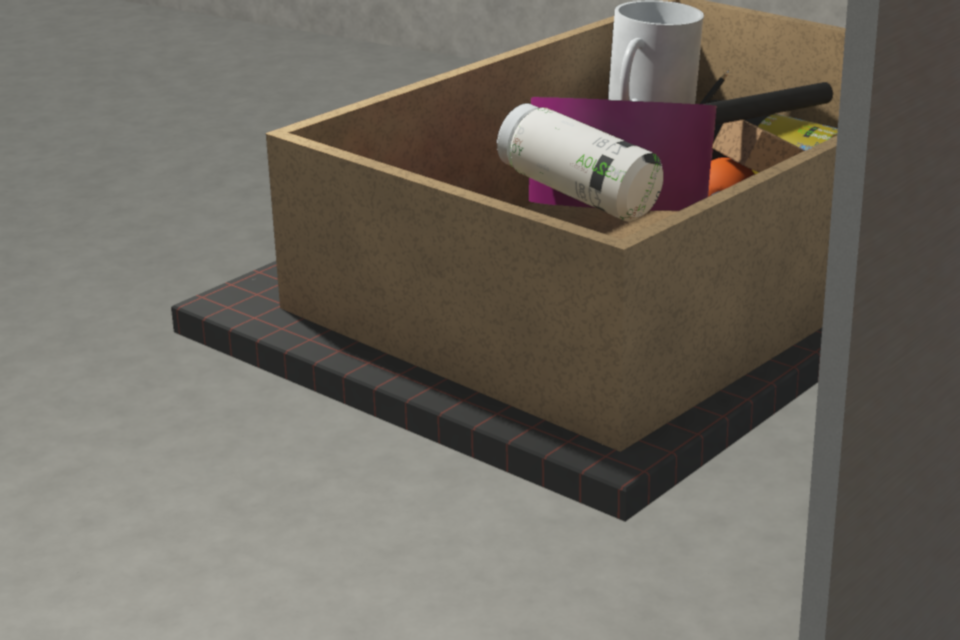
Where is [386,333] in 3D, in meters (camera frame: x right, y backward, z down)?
(-0.081, -1.421, 0.012)

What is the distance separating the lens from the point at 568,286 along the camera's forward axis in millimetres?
1248

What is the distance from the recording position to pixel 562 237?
1.235 meters

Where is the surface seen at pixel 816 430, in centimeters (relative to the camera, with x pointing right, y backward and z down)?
(21.9, -107.1, 7.2)

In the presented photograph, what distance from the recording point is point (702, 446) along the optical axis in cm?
129.3

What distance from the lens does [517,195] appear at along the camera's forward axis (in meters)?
1.707

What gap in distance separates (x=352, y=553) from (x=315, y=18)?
2.981 metres

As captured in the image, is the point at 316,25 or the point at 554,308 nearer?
the point at 554,308

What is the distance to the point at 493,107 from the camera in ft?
5.377

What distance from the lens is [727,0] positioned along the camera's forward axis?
4.428m

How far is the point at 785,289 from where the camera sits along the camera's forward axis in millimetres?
1389

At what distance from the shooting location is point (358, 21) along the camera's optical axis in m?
5.142

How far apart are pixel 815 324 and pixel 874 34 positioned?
1.752 feet

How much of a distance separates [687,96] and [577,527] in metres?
1.112

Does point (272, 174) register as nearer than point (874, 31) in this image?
No

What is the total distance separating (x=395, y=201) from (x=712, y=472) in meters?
1.538

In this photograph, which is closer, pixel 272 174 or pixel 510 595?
pixel 272 174
